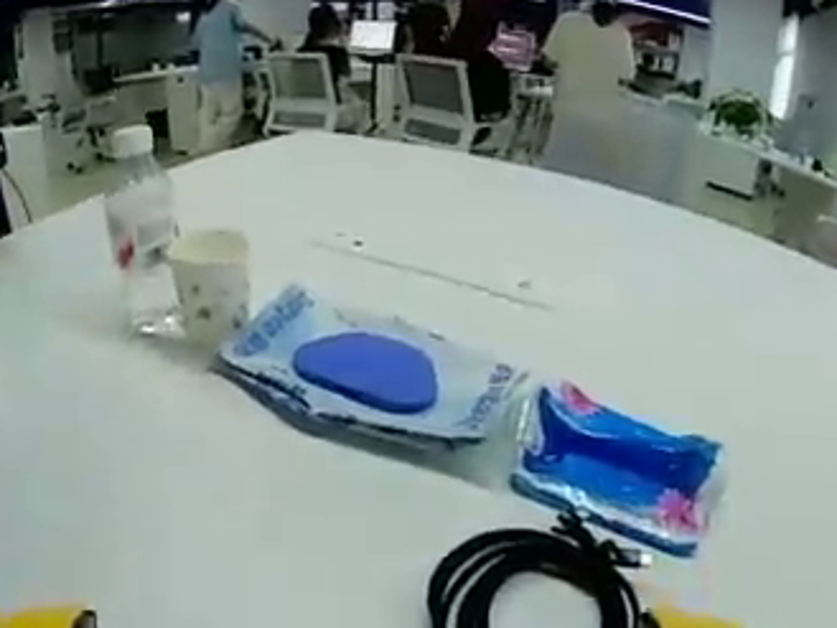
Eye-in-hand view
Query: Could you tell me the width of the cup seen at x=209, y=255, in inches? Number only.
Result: 2.2
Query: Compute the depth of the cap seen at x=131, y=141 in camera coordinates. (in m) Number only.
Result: 0.359
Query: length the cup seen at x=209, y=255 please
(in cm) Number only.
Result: 9.7
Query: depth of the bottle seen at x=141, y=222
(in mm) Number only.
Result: 386
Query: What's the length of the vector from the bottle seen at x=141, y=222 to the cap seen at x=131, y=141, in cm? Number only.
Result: 6.6
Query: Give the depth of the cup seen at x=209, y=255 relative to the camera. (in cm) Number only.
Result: 40.2
